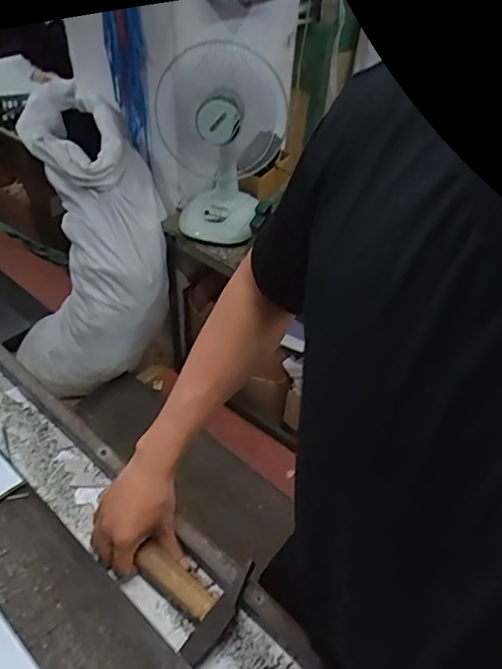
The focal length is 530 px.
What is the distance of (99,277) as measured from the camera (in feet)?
5.246

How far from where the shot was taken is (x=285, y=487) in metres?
1.625

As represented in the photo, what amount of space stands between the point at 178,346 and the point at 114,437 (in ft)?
1.418

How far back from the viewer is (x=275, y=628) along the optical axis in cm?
56.5

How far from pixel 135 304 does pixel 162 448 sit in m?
1.125

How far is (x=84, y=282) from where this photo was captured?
165.7 cm

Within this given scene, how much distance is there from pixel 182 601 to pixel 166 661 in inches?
2.23

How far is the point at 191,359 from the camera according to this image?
575 mm

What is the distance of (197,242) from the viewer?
1.597 metres

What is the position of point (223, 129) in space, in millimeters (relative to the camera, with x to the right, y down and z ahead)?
(-70, -516, 1338)

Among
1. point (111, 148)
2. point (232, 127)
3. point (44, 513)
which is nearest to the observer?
point (44, 513)

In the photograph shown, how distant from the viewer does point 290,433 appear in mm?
1781

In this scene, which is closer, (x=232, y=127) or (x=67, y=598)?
(x=67, y=598)

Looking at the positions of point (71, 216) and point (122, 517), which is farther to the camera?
point (71, 216)

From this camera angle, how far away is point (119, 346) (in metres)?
1.656

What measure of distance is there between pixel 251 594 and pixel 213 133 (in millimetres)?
1088

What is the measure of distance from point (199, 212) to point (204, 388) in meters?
1.163

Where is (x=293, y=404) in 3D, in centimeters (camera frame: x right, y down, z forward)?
(13.9, 22.6, 171.3)

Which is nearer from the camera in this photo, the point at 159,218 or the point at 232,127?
the point at 232,127

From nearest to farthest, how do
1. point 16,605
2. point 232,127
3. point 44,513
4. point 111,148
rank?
point 16,605
point 44,513
point 232,127
point 111,148

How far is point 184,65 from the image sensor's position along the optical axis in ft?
4.657

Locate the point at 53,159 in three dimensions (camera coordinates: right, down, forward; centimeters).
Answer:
(-56.1, -49.6, 150.5)

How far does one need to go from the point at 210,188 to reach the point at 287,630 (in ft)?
4.508
